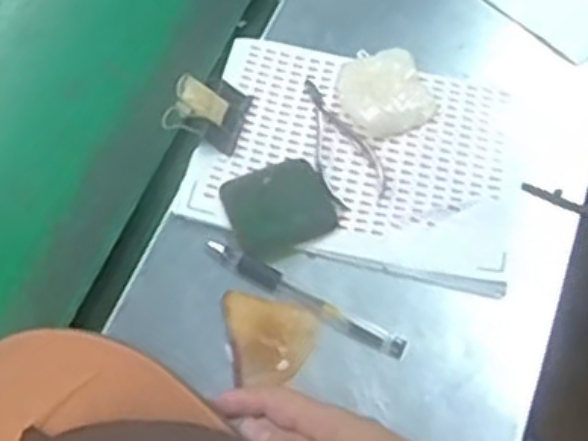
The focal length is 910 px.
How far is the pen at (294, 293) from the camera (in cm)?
56.0
